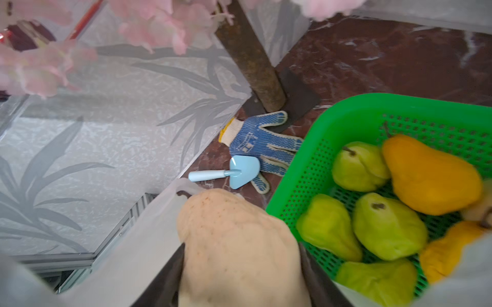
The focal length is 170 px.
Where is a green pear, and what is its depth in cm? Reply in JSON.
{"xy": [359, 171], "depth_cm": 22.0}
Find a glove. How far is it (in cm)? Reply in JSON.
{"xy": [248, 140], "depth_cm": 41.4}
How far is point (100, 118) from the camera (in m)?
0.388
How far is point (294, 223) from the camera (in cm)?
26.0
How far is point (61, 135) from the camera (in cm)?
37.0
